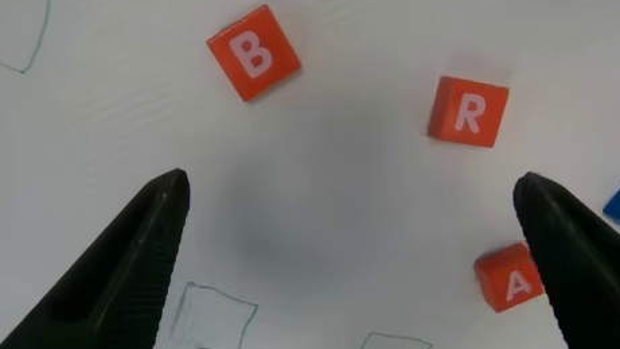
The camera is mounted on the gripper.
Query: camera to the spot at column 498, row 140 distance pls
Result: approximately 22.9cm
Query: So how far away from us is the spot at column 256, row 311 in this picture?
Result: approximately 23.7cm
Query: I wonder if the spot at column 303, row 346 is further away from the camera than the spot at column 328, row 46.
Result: yes
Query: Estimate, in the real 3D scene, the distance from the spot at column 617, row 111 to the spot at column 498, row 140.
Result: approximately 6.9cm
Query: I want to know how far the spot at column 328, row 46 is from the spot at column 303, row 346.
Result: approximately 16.6cm
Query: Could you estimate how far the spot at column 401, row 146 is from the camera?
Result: approximately 22.2cm
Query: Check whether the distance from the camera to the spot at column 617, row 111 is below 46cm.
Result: yes
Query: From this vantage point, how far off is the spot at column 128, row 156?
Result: approximately 20.5cm
